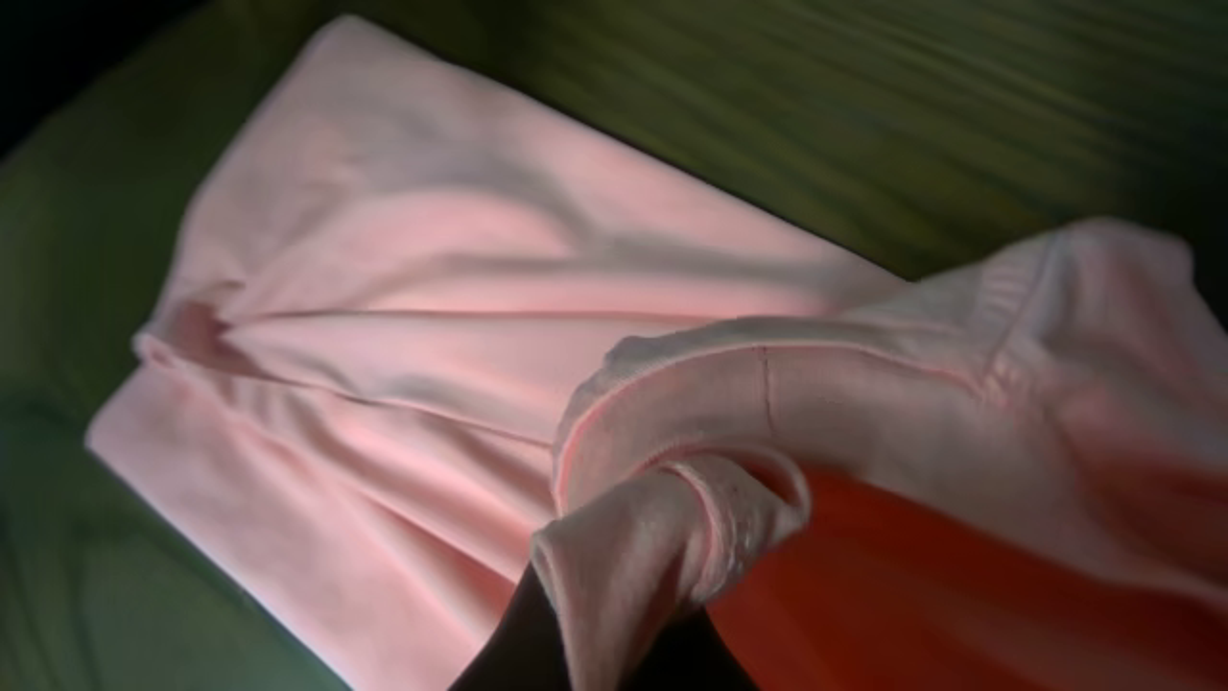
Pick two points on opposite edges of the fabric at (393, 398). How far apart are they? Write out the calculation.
Real size ~ 19.7 cm
Opposite edges: (235, 574), (622, 146)
Size in pixels = sqrt((622 - 235)**2 + (574 - 146)**2) = 577 px
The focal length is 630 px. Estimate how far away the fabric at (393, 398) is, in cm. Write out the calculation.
Depth = focal length * real size / size in pixels = 630 * 19.7 / 577 = 21.5 cm
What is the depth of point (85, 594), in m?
0.246
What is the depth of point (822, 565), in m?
0.145
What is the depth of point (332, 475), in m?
0.206
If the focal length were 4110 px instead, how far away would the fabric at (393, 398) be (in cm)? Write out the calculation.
Depth = focal length * real size / size in pixels = 4110 * 19.7 / 577 = 140.3 cm
